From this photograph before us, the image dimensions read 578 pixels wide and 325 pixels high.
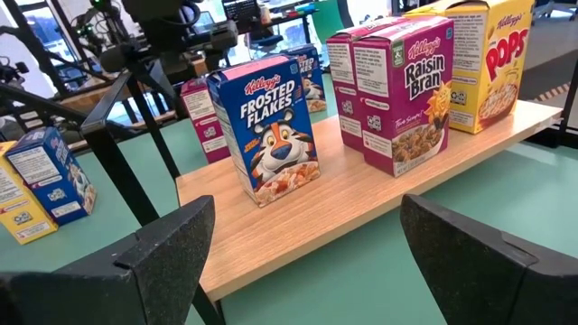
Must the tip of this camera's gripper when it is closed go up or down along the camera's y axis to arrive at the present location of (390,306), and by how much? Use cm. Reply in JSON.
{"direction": "down", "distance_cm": 8.8}

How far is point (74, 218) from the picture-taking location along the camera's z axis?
0.426 meters

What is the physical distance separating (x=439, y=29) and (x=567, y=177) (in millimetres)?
192

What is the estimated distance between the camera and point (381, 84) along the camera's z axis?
0.231 metres

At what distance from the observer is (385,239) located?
26.9 centimetres

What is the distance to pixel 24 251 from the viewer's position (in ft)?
1.269

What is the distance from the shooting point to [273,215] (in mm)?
260

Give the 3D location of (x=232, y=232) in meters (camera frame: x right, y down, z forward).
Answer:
(-0.048, 0.060, 0.252)

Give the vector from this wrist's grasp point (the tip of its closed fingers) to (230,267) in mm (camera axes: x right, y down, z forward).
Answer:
(-53, 60, 110)

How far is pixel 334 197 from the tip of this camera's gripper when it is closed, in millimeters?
158

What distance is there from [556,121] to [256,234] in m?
0.326

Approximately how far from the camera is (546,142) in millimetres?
315

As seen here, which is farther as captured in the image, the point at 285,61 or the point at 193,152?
the point at 193,152

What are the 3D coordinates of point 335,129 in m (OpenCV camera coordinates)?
(0.060, -0.041, 0.370)

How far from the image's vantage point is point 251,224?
0.255 metres

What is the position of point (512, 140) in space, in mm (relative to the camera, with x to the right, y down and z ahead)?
(219, -22, 283)

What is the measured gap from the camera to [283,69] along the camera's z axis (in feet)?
0.781

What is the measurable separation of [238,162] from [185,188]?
0.333ft

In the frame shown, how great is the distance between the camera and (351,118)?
0.299 meters

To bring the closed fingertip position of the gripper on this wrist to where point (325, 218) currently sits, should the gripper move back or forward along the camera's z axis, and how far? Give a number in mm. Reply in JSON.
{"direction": "forward", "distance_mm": 136}

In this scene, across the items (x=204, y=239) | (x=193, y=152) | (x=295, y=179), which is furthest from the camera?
(x=193, y=152)

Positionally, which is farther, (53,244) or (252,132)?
(53,244)

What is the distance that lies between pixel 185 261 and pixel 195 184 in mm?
264

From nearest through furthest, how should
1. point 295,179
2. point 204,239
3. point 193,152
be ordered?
point 204,239 < point 295,179 < point 193,152

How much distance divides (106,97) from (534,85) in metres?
0.629
